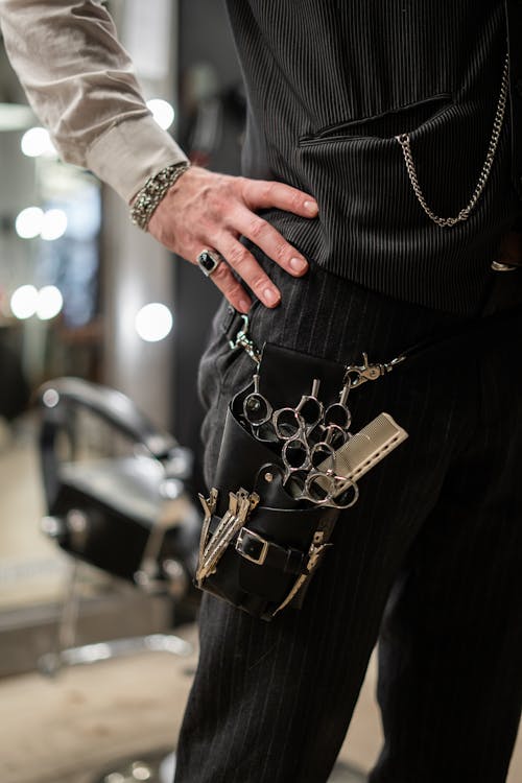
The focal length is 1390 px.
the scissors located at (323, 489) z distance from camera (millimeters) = 1250
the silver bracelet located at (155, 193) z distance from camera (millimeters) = 1372
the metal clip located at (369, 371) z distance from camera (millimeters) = 1255
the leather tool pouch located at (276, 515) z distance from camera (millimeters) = 1254
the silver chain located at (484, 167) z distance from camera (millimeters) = 1256
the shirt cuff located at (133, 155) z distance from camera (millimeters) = 1380
